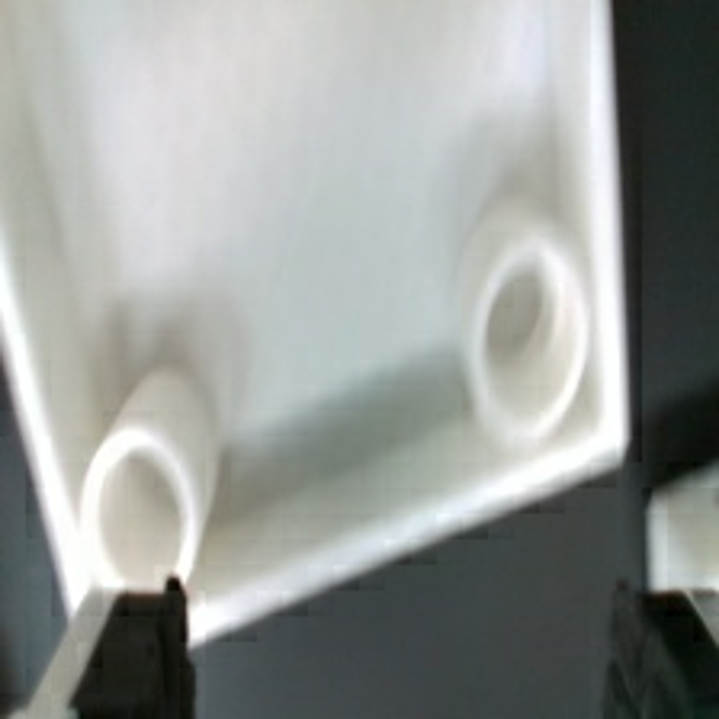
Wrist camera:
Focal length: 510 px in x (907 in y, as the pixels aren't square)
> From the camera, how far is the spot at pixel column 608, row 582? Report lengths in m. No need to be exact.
0.19 metres.
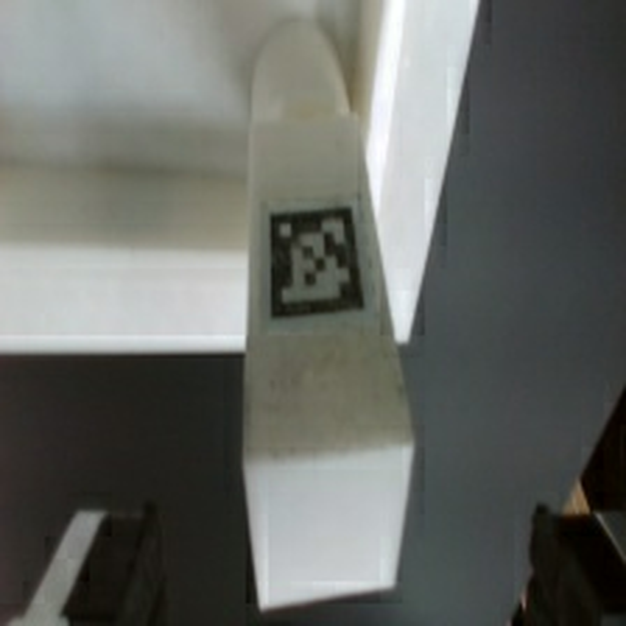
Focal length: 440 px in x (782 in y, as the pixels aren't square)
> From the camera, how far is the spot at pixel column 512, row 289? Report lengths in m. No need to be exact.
0.21 metres.
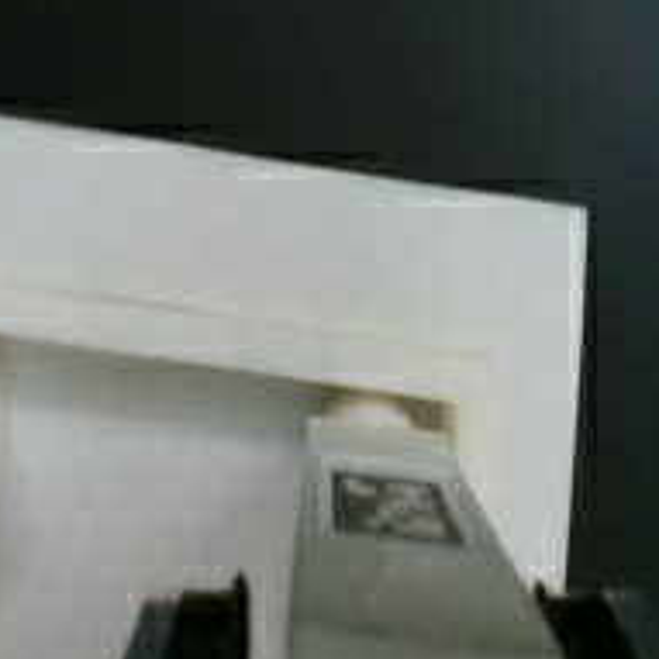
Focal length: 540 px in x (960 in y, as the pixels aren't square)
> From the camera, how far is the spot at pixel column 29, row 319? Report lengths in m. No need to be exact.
0.12 metres.
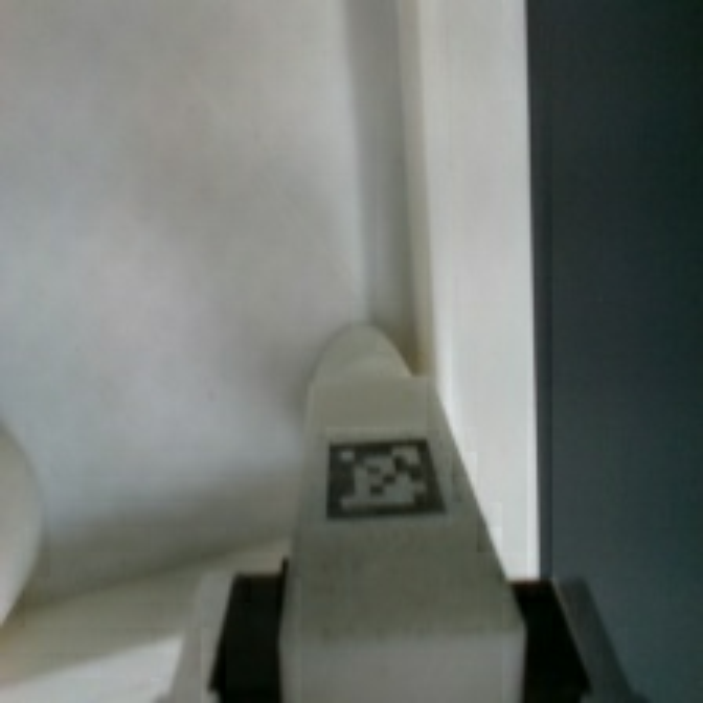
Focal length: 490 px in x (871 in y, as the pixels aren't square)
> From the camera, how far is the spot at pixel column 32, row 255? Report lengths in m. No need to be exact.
0.14 metres.
